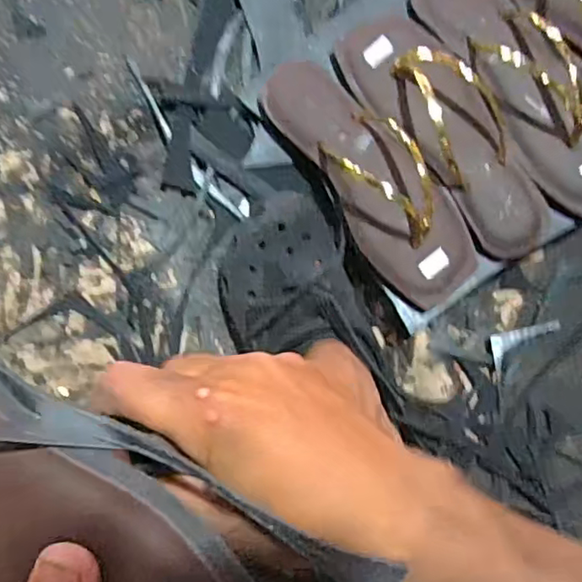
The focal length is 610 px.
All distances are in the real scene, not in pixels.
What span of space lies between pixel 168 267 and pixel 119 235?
0.05 m

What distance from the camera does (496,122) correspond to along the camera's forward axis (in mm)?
510

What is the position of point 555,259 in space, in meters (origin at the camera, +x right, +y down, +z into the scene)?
(0.242, -0.028, 0.554)

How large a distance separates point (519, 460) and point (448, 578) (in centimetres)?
36.3

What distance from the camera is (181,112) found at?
53.4cm

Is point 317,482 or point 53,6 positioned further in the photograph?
point 53,6

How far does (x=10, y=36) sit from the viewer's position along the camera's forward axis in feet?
1.75

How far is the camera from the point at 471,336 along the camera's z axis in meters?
0.56

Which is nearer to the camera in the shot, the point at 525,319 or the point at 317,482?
the point at 317,482

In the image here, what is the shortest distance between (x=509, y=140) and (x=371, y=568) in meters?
0.40

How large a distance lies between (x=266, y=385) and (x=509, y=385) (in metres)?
0.38

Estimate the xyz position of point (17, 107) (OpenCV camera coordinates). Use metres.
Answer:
(-0.228, -0.152, 0.528)

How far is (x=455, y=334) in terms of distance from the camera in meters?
0.56

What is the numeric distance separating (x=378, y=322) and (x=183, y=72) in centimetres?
27.6

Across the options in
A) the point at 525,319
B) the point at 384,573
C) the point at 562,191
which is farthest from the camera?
the point at 525,319

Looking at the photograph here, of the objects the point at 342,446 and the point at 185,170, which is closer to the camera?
the point at 342,446

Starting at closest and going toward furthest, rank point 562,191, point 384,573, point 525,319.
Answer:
point 384,573 < point 562,191 < point 525,319

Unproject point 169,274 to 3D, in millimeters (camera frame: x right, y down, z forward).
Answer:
(-106, -13, 540)

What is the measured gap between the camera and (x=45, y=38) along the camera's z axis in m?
0.53

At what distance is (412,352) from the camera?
0.55m

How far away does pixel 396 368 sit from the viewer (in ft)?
1.83

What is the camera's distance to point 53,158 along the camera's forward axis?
0.53 metres

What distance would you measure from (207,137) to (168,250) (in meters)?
0.10
